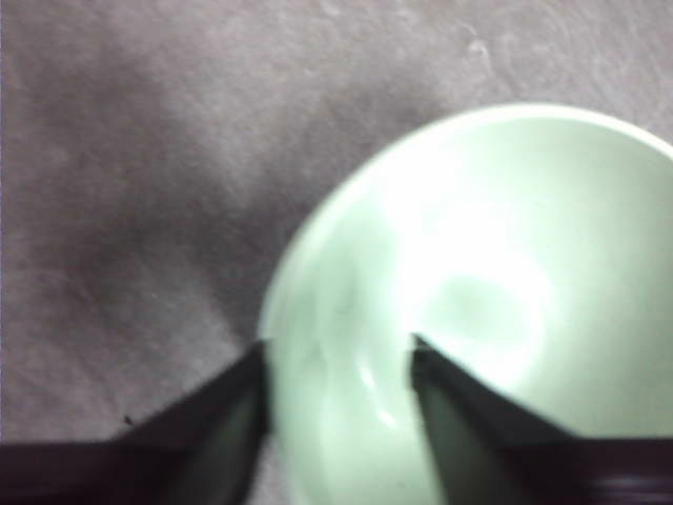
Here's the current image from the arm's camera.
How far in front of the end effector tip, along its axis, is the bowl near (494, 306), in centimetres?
Looks like 7.0 centimetres.
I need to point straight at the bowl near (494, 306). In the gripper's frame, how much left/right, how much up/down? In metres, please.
To line the gripper up with the bowl near (494, 306) in its own frame, it should move 0.065 metres to the right and 0.022 metres down.
